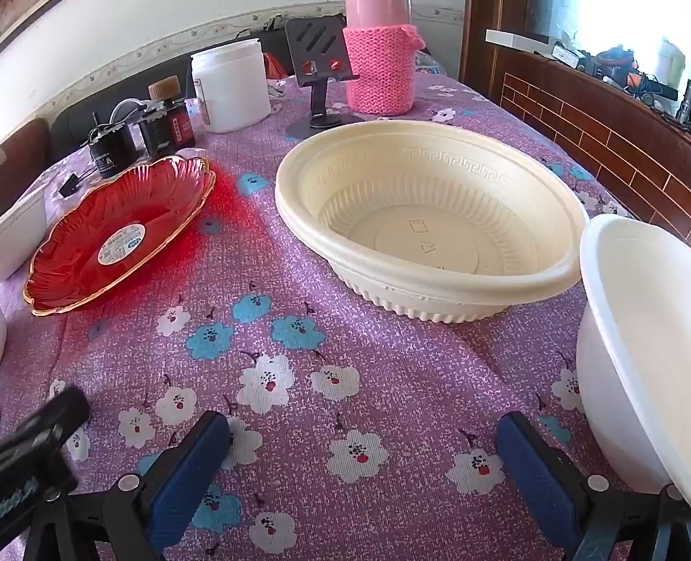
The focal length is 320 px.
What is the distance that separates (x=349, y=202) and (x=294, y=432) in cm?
11.8

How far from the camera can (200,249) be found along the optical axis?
0.179m

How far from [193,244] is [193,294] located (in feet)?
0.142

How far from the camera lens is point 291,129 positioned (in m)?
0.312

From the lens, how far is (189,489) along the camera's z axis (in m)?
0.070

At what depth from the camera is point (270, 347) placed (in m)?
0.133

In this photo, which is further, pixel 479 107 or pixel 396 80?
pixel 479 107

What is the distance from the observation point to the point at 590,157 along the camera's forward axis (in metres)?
0.660

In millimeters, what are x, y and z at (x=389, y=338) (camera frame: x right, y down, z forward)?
(18, 24, 133)

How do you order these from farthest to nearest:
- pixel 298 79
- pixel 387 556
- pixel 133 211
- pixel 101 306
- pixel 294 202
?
pixel 298 79 > pixel 133 211 > pixel 101 306 > pixel 294 202 > pixel 387 556

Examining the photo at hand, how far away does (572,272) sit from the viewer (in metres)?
0.093

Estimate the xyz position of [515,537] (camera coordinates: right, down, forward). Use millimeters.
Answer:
(59, 88, 73)

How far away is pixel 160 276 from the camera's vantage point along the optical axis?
0.167 m

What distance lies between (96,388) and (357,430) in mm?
132

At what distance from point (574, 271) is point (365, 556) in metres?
0.122

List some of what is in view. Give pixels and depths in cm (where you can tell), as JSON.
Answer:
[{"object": "red plate", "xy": [122, 231]}, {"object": "white bowl", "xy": [678, 378]}, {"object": "cream bowl", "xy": [429, 221], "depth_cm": 17.4}, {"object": "flowered worktop", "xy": [316, 378], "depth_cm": 12.2}, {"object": "dark phone stand", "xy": [319, 64], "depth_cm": 26.2}, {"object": "pink flask", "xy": [379, 48], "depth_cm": 25.8}]

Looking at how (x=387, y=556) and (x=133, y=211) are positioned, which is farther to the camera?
(x=133, y=211)

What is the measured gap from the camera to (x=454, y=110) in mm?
349
